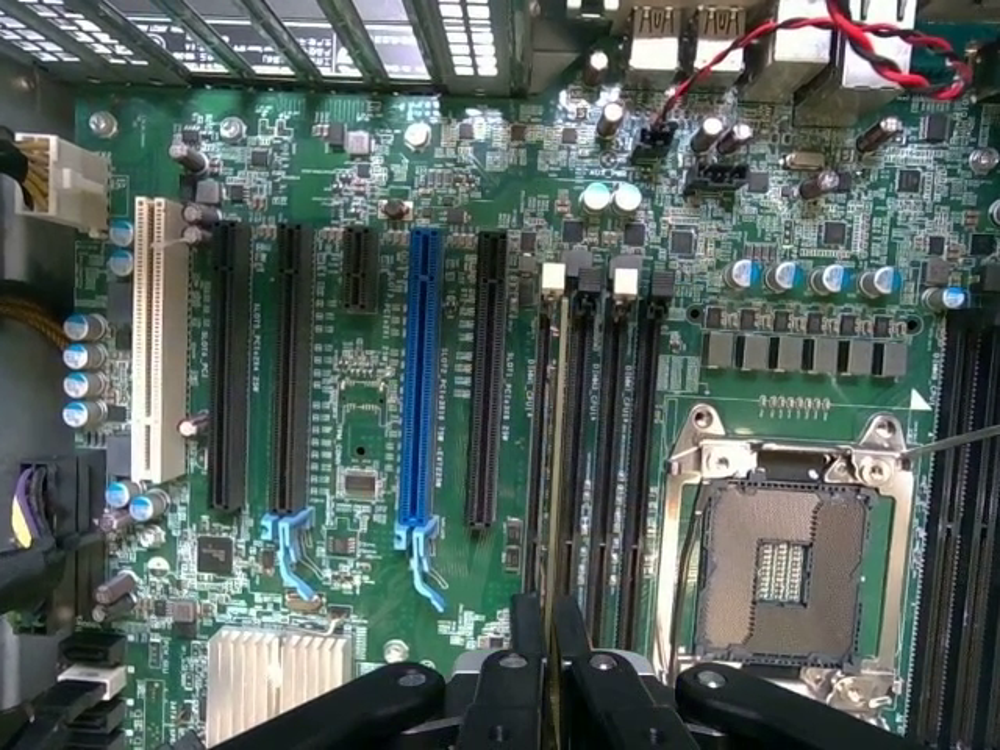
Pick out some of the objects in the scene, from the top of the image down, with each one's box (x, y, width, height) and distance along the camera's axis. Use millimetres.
1. green motherboard: [77, 81, 923, 667], 195 mm
2. white power connector: [16, 133, 95, 103], 179 mm
3. white expansion slot: [131, 197, 58, 286], 181 mm
4. black expansion slot: [208, 222, 45, 290], 191 mm
5. black expansion slot: [269, 223, 47, 291], 193 mm
6. black expansion slot: [342, 227, 39, 87], 190 mm
7. blue expansion slot: [394, 228, 50, 383], 190 mm
8. black expansion slot: [466, 231, 42, 300], 190 mm
9. black expansion slot: [550, 289, 50, 306], 182 mm
10. black expansion slot: [584, 298, 47, 347], 191 mm
11. black expansion slot: [616, 298, 51, 352], 181 mm
12. black expansion slot: [523, 300, 30, 292], 195 mm
13. black expansion slot: [908, 311, 92, 437], 193 mm
14. silver metal heatsink: [206, 627, 147, 120], 196 mm

